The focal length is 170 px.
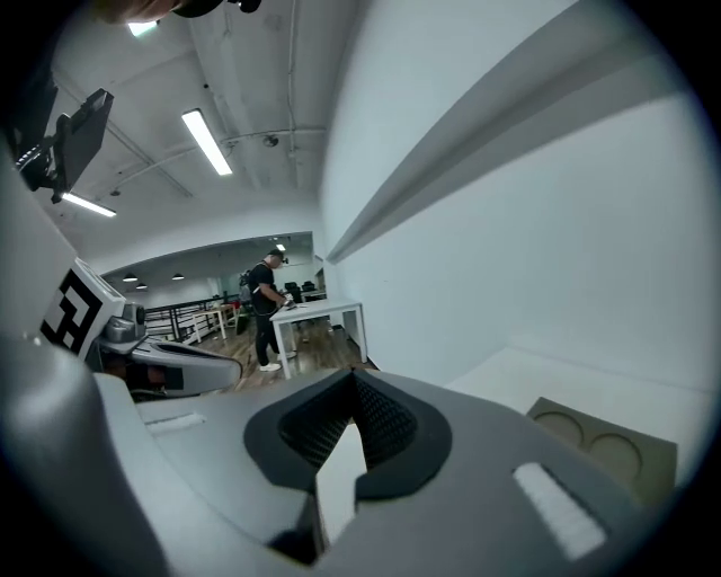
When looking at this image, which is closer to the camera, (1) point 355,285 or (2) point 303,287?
(1) point 355,285

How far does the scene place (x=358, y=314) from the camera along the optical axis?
201.3 cm

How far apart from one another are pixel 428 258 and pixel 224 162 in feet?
9.65

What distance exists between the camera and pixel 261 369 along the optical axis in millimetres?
2042

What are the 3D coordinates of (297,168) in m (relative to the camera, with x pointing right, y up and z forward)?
(-1.111, 2.219, 2.832)

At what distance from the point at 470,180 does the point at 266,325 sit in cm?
259.0

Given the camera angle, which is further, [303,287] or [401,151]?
[303,287]

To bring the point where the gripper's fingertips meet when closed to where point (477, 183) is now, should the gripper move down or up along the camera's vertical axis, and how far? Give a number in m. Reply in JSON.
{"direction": "up", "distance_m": 0.414}

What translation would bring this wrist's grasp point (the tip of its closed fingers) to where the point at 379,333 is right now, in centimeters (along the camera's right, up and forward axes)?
(23.2, -42.3, 148.3)

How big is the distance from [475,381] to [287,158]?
3.72 meters

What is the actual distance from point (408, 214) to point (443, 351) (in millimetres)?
771

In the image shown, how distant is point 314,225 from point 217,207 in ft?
7.49

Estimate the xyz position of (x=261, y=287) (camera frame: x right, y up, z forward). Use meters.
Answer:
(-1.307, -0.062, 2.204)

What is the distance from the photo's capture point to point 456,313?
0.68 meters

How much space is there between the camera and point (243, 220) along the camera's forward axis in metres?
3.20

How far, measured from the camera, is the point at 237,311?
187.09 inches

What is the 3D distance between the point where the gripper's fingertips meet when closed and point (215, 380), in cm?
12.5

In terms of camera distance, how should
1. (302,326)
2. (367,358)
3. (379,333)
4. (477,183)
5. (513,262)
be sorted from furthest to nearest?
(302,326) → (367,358) → (379,333) → (477,183) → (513,262)

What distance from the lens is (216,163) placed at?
1.73 m

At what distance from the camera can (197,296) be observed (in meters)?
3.83

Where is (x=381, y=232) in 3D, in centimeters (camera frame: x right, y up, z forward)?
(20.0, 39.7, 129.0)

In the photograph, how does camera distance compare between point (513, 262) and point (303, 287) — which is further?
point (303, 287)

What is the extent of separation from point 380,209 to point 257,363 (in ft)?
8.73

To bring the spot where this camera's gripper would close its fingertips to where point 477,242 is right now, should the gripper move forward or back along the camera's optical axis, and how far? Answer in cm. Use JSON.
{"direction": "forward", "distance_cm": 43.4}

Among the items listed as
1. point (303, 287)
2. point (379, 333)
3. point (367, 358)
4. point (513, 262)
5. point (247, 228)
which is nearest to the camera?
point (513, 262)

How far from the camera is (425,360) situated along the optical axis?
927 millimetres

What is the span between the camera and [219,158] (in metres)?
1.65
